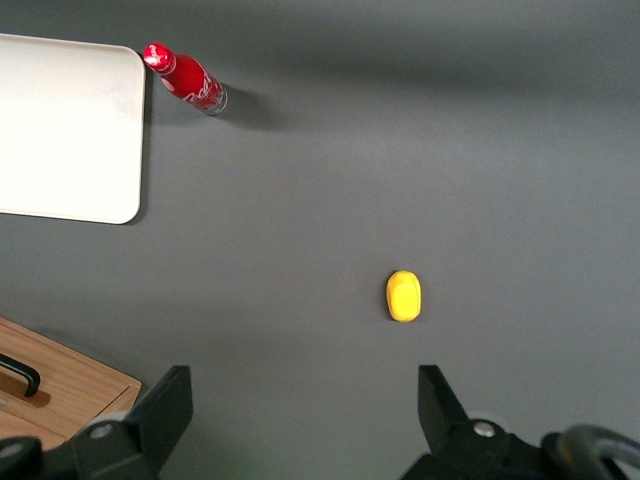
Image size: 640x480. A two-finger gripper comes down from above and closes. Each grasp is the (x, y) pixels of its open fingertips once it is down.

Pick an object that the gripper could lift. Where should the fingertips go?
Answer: [[159, 88], [187, 52]]

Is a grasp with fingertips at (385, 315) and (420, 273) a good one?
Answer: Yes

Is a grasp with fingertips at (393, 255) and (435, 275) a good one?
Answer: No

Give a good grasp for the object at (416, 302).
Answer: [[379, 293], [423, 293]]

